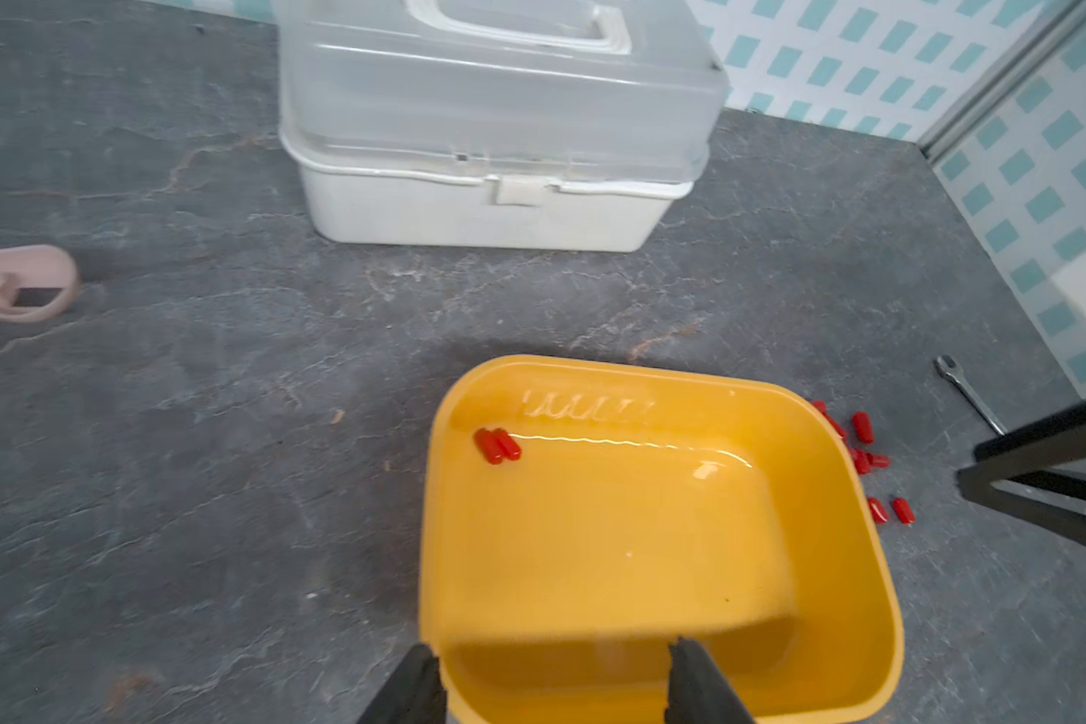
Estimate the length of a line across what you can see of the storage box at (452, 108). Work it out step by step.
True size ≈ 25.3 cm
Edges: (281, 108), (720, 108)
Size in the image = 720 − 281 = 439 px
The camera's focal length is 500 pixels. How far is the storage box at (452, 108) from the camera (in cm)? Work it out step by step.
Depth = focal length × true size / size in the image = 500 × 25.3 / 439 = 28.8 cm
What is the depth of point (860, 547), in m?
0.277
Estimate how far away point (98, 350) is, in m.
0.261
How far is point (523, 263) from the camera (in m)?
0.371
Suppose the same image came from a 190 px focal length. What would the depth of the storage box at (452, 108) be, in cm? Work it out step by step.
Depth = focal length × true size / size in the image = 190 × 25.3 / 439 = 10.9 cm
